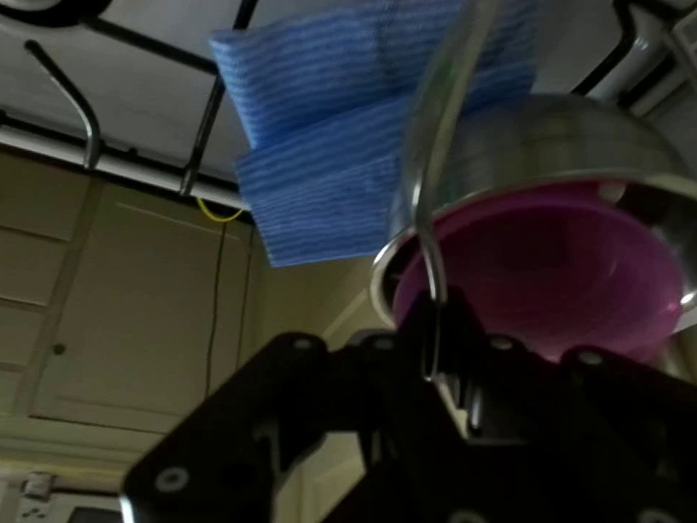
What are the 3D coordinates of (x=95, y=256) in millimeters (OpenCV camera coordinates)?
(-741, -14, 1542)

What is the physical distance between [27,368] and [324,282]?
81.2cm

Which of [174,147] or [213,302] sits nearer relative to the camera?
[174,147]

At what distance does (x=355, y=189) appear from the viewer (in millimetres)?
347

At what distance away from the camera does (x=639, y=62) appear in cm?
32.5

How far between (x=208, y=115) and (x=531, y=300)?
22.9 cm

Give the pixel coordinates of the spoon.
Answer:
(446, 109)

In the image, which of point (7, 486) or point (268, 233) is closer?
point (268, 233)

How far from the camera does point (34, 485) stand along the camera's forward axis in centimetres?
130.7

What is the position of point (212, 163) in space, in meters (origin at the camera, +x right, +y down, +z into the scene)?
(-0.098, -0.071, 0.382)

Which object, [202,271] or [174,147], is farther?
[202,271]

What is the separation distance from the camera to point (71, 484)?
138.1 cm

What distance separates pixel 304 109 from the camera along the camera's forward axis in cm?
29.0

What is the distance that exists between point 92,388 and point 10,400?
183mm

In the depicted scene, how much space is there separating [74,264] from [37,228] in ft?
0.508

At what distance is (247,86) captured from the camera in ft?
0.908

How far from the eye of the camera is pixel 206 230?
68.70 inches

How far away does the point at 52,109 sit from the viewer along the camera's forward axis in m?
0.336
